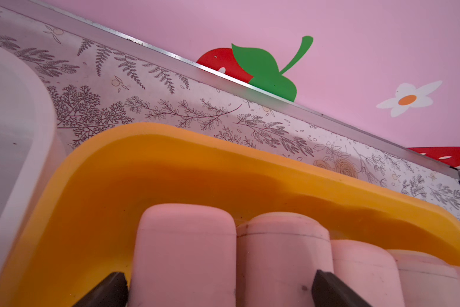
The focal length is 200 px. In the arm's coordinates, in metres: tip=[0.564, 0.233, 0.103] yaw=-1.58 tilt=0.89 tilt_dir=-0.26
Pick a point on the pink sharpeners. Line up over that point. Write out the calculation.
Pink sharpeners: at (184, 259)
Going straight down, the gripper lands at: (190, 275)
Error right in the image ≈ -0.019 m
Error up in the image ≈ 0.011 m
Image right, in the arm's axes = (cos(yaw), sin(yaw)) = (cos(-1.58), sin(-1.58)) = (-0.009, -1.000)
Image up, in the arm's axes = (-sin(yaw), cos(yaw)) = (1.000, -0.009)
Move = error right × image right + error up × image up = -0.019 × (-0.009, -1.000) + 0.011 × (1.000, -0.009) = (0.011, 0.019) m
New position = tip + move = (0.564, 0.233) + (0.011, 0.019) = (0.575, 0.252) m
Distance to move = √(0.011² + 0.019²) = 0.022 m
Lined up before moving (within 0.02 m)? 0.022 ≥ 0.02, so no
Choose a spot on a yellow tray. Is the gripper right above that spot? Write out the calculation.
Yellow tray: at (153, 131)
Going straight down, the gripper lands at: (190, 275)
Error right in the image ≈ -0.041 m
Error up in the image ≈ 0.080 m
Image right, in the arm's axes = (cos(yaw), sin(yaw)) = (cos(-1.58), sin(-1.58)) = (-0.009, -1.000)
Image up, in the arm's axes = (-sin(yaw), cos(yaw)) = (1.000, -0.009)
Move = error right × image right + error up × image up = -0.041 × (-0.009, -1.000) + 0.080 × (1.000, -0.009) = (0.080, 0.040) m
New position = tip + move = (0.564, 0.233) + (0.080, 0.040) = (0.644, 0.273) m
Distance to move = √(0.080² + 0.040²) = 0.089 m
Lined up (within 0.02 m)? 0.089 ≥ 0.02, so no
